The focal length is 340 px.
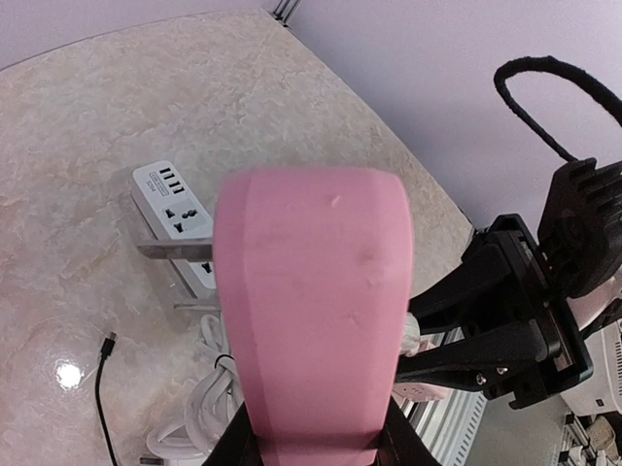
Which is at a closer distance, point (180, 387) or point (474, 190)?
point (180, 387)

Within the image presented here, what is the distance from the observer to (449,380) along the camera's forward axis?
14.9 cm

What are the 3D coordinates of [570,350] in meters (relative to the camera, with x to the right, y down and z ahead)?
(0.124, 0.056, 0.126)

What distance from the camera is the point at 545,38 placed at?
472 mm

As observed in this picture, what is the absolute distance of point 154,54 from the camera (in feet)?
1.46

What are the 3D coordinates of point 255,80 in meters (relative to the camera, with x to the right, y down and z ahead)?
(-0.096, -0.260, 0.538)

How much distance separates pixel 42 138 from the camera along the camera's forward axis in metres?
0.30

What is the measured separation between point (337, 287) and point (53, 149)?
408 millimetres

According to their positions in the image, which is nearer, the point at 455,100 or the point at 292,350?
the point at 292,350

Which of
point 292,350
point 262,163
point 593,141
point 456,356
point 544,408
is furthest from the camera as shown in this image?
point 544,408

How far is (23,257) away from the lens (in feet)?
0.82

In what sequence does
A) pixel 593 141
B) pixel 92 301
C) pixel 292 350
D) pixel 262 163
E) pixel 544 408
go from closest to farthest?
pixel 292 350
pixel 92 301
pixel 262 163
pixel 593 141
pixel 544 408

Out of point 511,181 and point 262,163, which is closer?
point 262,163

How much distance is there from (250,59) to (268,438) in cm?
61.7

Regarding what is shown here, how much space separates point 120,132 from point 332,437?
418 millimetres

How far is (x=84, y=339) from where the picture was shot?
0.839 feet

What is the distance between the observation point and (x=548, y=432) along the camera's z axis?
1.843ft

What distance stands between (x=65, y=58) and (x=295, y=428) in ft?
1.76

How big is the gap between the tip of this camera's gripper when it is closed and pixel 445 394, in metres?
0.36

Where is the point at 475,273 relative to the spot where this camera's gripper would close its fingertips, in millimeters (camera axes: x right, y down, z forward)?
(79, -31, 62)

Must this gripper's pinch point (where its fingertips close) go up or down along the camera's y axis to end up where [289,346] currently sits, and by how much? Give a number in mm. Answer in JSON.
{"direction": "up", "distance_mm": 33}

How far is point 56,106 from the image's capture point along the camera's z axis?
1.069 ft

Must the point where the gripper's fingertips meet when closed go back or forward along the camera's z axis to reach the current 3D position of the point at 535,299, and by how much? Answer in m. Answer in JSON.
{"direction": "forward", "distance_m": 0.043}

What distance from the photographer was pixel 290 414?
61mm

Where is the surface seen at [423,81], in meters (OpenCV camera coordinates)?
(0.241, -0.330, 0.668)

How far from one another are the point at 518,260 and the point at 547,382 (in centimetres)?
6.5

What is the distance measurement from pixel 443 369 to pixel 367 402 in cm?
9.4
